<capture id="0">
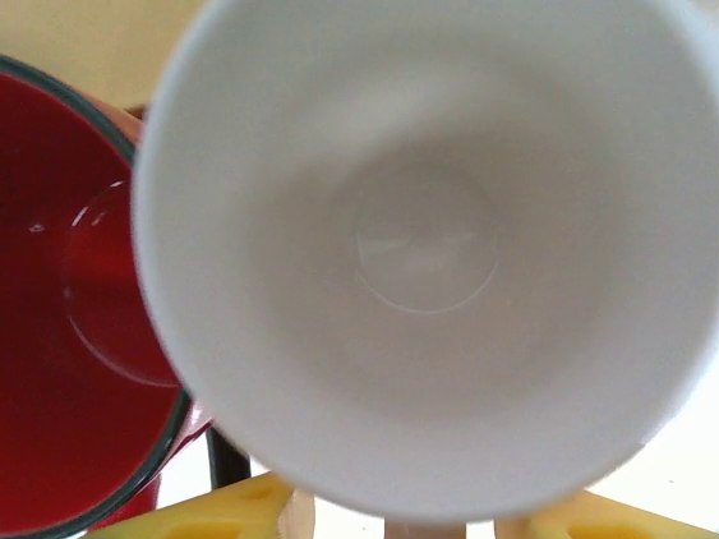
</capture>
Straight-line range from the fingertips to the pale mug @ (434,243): 80mm.
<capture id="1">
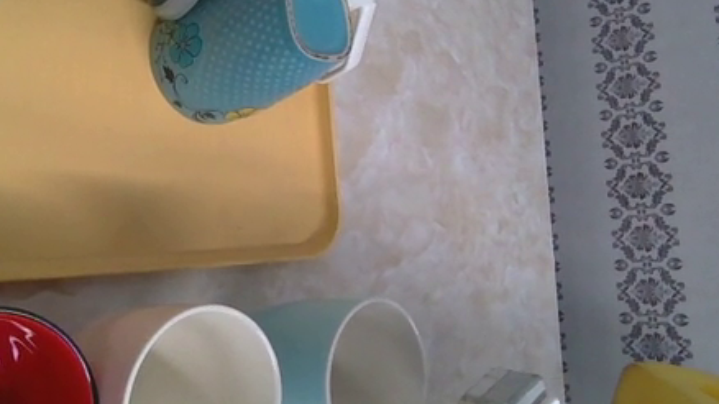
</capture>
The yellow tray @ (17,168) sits 270mm from the gripper's fingertips.
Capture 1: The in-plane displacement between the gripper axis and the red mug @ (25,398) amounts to 115mm left and 145mm down.
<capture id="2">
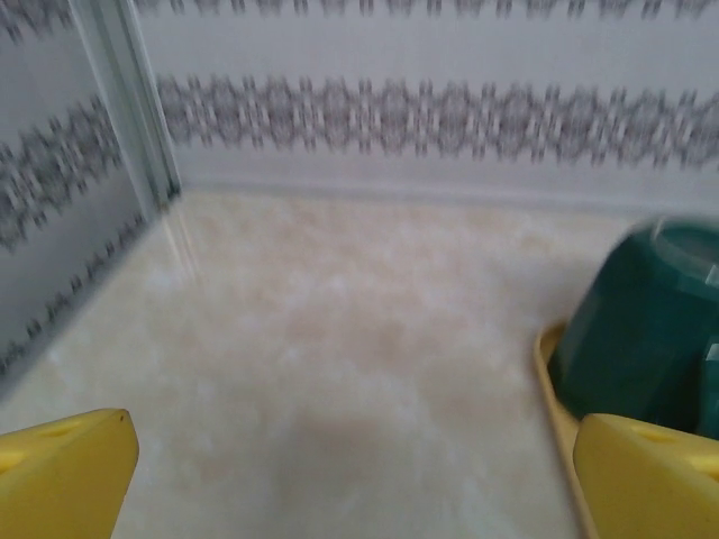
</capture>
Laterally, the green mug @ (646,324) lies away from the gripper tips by 137mm right.
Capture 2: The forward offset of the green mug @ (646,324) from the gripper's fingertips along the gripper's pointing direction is 106mm.
